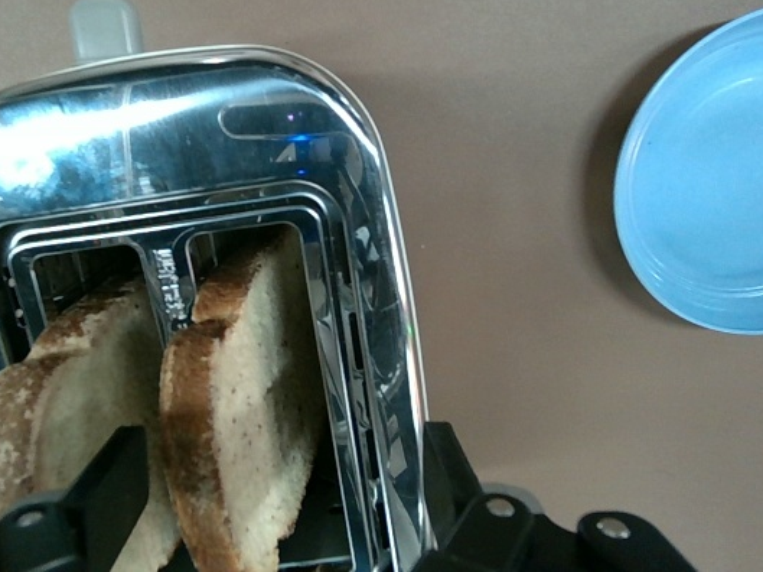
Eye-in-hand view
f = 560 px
Input: Does the bread slice located at (241, 390) lie closer to the camera than the blue plate located at (697, 175), or farther from it?
a) closer
b) farther
Output: a
Input: The bread slice located at (241, 390) is where the blue plate located at (697, 175) has to end up. Which way does it move, left or right?
a) right
b) left
Output: b
Input: The bread slice located at (241, 390) stays where it is. Does the blue plate located at (697, 175) need to move up or down in the image to get there?
a) down
b) up
Output: a
